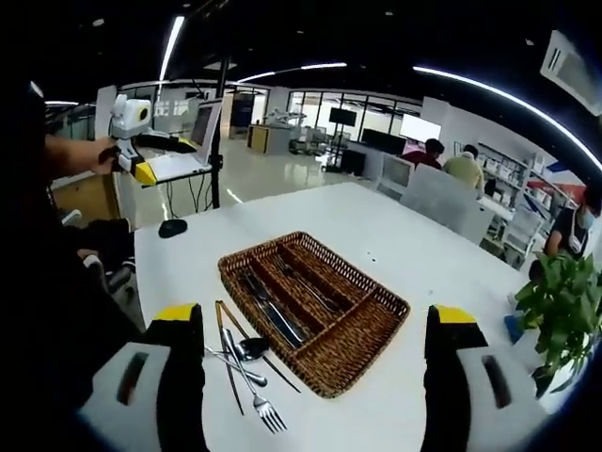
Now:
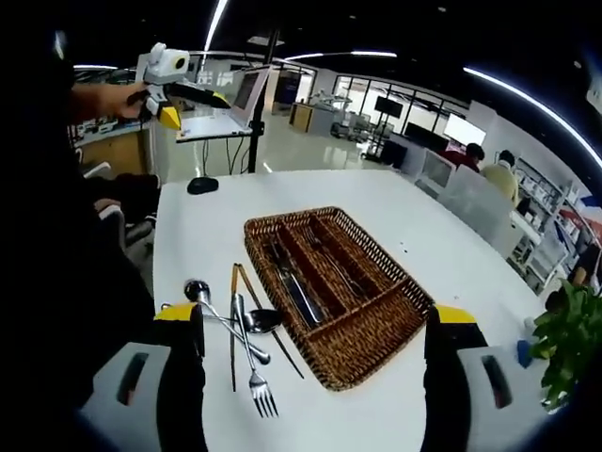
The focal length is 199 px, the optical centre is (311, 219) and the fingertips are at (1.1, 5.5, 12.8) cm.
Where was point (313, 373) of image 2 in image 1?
[307, 386]
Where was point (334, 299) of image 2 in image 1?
[311, 319]
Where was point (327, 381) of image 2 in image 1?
[321, 391]
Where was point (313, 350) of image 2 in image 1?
[302, 366]
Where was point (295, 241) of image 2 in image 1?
[267, 271]
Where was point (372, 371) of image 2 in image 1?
[358, 375]
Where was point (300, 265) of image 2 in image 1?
[275, 292]
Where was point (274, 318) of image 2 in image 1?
[261, 345]
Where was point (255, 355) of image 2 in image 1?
[252, 380]
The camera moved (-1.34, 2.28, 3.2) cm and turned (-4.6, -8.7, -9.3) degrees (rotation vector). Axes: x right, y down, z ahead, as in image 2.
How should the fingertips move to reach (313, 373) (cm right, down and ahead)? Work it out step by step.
Same point in image 1: (307, 386)
Lens distortion: too large to triangulate
Depth by eye ≈ 22.6 cm
Right of the camera ≈ 0.3 cm
Down from the camera ≈ 22.3 cm
From the fingertips = (right, down, depth) - fingertips = (0.3, 22.3, 22.6) - (1.1, 5.5, 12.8) = (-0.8, 16.8, 9.8) cm
Is that point where the fingertips would close? no
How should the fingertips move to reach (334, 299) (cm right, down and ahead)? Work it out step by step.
Same point in image 1: (311, 319)
Lens distortion: small
With the camera's turn undone = (311, 319) rotated by (4.6, 8.7, 9.3) degrees = (326, 301)
Parallax in x = 326 - 334 = -8 px, too small to triangulate
Depth by eye ≈ 30.7 cm
Right of the camera ≈ 3.7 cm
Down from the camera ≈ 13.2 cm
From the fingertips = (right, down, depth) - fingertips = (3.7, 13.2, 30.7) - (1.1, 5.5, 12.8) = (2.6, 7.7, 17.9) cm
Is that point where the fingertips would close? no
